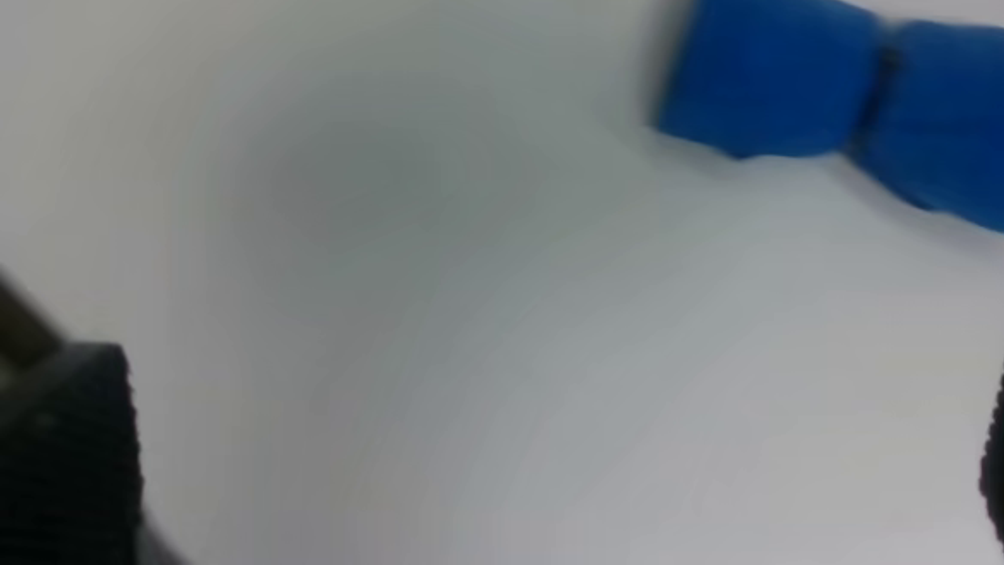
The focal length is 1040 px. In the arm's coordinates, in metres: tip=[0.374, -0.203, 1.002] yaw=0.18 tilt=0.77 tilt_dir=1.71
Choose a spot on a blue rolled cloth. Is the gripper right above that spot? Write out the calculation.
Blue rolled cloth: at (867, 93)
Where the gripper would land: (507, 515)
Error right in the image ≈ 0.124 m
Error up in the image ≈ 0.137 m
Image right, in the arm's axes = (cos(yaw), sin(yaw)) = (cos(0.18), sin(0.18)) = (0.984, 0.179)
Image up, in the arm's axes = (-sin(yaw), cos(yaw)) = (-0.179, 0.984)
Move = error right × image right + error up × image up = 0.124 × (0.984, 0.179) + 0.137 × (-0.179, 0.984) = (0.097, 0.157) m
Goal = tip + move = (0.374, -0.203) + (0.097, 0.157) = (0.471, -0.046) m
Distance to move = √(0.097² + 0.157²) = 0.185 m
Lined up (within 0.02 m)? 0.185 ≥ 0.02, so no
